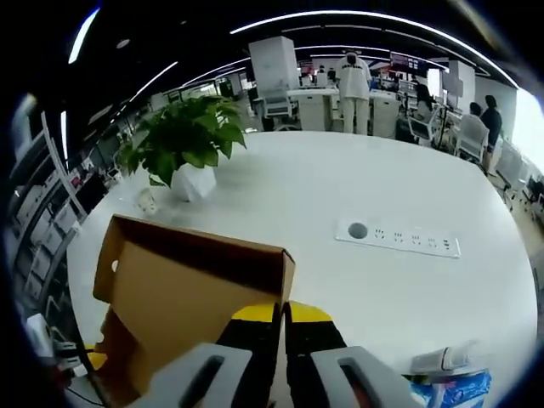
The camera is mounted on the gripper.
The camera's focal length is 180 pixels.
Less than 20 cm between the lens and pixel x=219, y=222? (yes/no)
No
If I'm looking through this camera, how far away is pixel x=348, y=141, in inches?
25.9 in
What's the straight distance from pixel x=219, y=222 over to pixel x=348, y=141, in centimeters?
58.9 cm
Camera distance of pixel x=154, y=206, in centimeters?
49.7 cm
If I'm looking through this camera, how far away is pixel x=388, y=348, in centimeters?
17.0 cm
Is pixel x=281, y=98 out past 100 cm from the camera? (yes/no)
Yes
